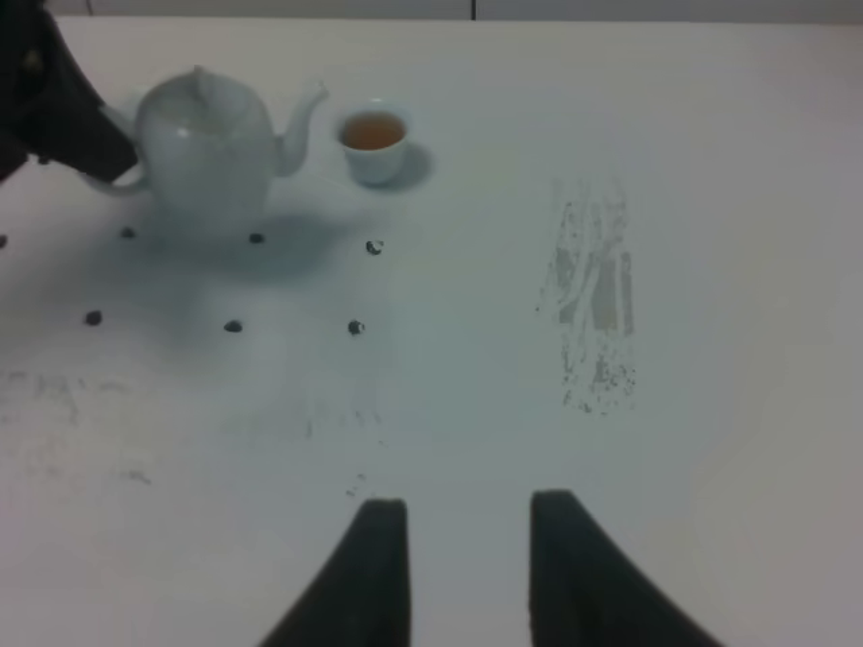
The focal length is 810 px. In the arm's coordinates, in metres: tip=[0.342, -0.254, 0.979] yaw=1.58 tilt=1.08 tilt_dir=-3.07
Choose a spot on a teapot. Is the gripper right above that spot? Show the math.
Teapot: pixel (209, 134)
Going straight down, the gripper lands: below the image
Gap right in the image ≈ -0.133 m
Gap up in the image ≈ 0.294 m
Image right, in the arm's axes = (cos(yaw), sin(yaw)) = (cos(1.58), sin(1.58)) = (-0.009, 1.000)
Image up, in the arm's axes = (-sin(yaw), cos(yaw)) = (-1.000, -0.009)
Move = gap right * image right + gap up * image up = -0.133 * (-0.009, 1.000) + 0.294 * (-1.000, -0.009) = (-0.293, -0.136) m
New position = tip + move = (0.342, -0.254) + (-0.293, -0.136) = (0.049, -0.390) m
Length of the move = sqrt((-0.293)^2 + (-0.136)^2) = 0.323 m
Lined up (within 0.02 m)? 0.323 >= 0.02, so no
